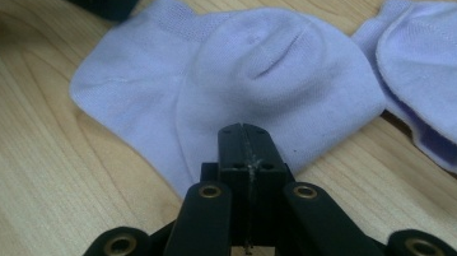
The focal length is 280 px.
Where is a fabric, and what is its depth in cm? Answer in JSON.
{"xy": [185, 74], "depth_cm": 12.4}
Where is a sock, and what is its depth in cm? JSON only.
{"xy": [420, 42], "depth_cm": 11.6}
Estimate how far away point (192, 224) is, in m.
0.060
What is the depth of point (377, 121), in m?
0.121
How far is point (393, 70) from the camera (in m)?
0.112
